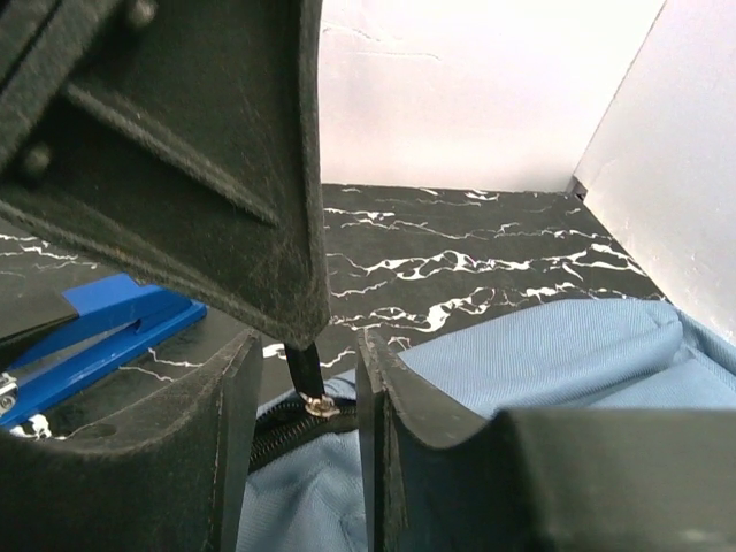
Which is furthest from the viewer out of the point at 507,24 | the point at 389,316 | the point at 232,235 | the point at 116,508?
the point at 507,24

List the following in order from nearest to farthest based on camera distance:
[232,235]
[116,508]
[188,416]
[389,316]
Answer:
[116,508] → [188,416] → [232,235] → [389,316]

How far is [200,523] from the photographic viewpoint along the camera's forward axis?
0.077 m

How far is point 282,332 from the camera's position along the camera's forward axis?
120 millimetres

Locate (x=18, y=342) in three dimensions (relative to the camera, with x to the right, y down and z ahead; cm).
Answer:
(-16.8, 3.2, 22.6)

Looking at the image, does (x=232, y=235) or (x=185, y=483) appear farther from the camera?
(x=232, y=235)

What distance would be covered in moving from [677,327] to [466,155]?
1.151 feet

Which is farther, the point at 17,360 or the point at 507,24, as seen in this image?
the point at 507,24

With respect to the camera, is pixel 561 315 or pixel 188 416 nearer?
pixel 188 416

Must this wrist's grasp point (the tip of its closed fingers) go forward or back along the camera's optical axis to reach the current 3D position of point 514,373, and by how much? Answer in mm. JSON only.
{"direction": "forward", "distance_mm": 83}

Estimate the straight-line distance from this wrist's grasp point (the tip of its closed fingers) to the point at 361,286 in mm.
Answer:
239

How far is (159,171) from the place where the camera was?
0.302 ft

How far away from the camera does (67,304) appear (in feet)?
0.823

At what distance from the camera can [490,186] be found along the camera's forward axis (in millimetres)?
609

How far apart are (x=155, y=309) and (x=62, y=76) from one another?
0.814 ft

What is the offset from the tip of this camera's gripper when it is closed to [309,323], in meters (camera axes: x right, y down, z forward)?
(0.004, -0.007, -0.026)

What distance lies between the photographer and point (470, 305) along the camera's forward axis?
15.71 inches

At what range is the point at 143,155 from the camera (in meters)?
0.089

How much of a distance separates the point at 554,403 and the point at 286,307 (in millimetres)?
151

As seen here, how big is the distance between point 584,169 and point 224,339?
48.2cm

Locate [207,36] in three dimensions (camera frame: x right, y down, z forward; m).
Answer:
(-0.028, -0.042, 0.085)

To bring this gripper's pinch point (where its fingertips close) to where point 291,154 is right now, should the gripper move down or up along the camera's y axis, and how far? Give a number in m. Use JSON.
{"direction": "up", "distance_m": 0.044}

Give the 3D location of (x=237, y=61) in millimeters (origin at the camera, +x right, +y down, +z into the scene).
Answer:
(-24, -39, 89)

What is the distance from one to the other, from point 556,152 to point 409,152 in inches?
7.23

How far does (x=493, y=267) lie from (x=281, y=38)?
375 millimetres

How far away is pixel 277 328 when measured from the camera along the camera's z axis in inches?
4.68

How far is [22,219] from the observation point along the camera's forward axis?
77 mm
